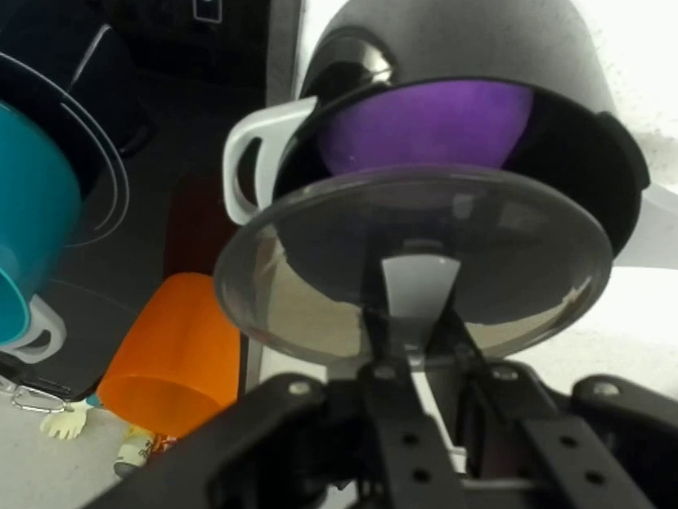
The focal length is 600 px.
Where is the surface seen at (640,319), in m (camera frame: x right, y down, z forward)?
(0.174, 0.038, 0.360)

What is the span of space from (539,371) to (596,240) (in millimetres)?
289

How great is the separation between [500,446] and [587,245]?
6.4 centimetres

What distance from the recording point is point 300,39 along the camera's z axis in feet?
0.79

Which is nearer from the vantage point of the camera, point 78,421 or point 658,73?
point 658,73

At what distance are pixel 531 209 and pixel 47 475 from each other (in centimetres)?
57.5

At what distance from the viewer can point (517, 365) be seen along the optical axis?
0.13m

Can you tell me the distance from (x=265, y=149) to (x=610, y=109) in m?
0.10

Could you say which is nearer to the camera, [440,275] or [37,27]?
[440,275]

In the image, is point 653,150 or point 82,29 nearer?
point 82,29

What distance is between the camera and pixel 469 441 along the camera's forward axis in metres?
0.13

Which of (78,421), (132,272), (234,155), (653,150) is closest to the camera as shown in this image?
(234,155)

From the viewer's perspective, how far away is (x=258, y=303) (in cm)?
17.4

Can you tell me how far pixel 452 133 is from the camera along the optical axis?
19.9cm

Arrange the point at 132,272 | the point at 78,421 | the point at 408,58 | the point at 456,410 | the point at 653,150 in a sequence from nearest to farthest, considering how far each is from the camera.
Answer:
the point at 456,410 < the point at 408,58 < the point at 653,150 < the point at 132,272 < the point at 78,421

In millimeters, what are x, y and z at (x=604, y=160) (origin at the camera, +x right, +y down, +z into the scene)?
(78, -27, 184)

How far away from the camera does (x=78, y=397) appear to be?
1.770 feet

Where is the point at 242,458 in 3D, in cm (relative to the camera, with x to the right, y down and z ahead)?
(-1.6, 3.4, 9.8)

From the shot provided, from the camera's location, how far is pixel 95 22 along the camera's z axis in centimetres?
24.2

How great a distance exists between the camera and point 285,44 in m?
0.24

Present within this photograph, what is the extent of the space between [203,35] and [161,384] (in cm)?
21.0

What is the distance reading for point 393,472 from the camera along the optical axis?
89 millimetres

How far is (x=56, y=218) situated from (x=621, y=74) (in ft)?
0.83
